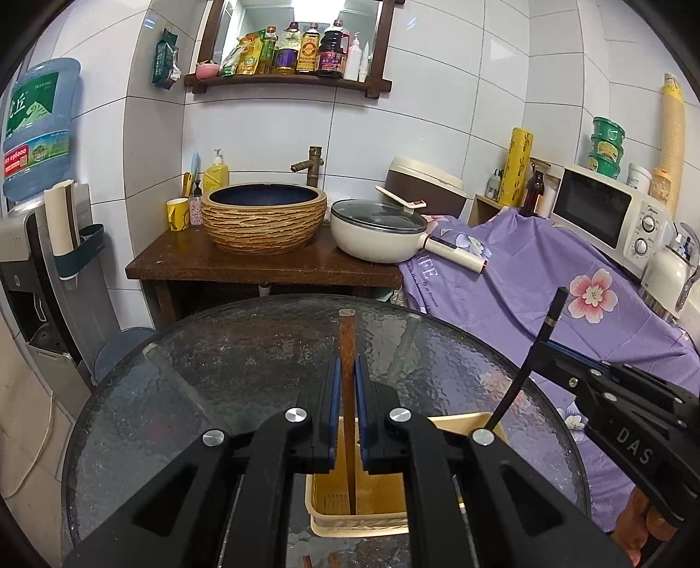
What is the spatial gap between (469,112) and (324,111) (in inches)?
24.88

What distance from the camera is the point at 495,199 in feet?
3.399

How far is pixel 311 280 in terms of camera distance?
0.682 m

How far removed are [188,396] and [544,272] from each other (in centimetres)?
96.3

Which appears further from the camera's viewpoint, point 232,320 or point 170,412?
point 232,320

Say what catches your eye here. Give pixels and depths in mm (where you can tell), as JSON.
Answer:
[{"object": "water dispenser", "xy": [40, 131]}, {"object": "cream plastic utensil holder", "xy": [383, 493]}, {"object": "white pan", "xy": [379, 236], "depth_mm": 670}, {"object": "round textured glass table", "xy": [219, 372]}, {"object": "microwave", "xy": [608, 214]}, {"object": "brown wooden chopstick", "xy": [347, 350], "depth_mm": 118}]

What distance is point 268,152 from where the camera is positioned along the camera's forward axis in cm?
90.1

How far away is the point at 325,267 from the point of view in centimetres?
69.9

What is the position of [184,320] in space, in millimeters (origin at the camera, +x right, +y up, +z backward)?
(-315, -50, -445)

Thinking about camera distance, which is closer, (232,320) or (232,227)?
(232,320)

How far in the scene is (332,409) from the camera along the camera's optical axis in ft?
0.255

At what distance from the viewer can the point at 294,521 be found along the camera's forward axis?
0.205 meters

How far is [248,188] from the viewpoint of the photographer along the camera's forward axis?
0.856 meters

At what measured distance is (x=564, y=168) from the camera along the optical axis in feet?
2.330

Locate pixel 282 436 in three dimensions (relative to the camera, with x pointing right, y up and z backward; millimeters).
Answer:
(-18, -40, -66)

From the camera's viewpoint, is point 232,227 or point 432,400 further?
point 232,227

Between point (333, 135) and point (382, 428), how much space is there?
106.3cm

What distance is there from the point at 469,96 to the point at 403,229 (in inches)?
32.43
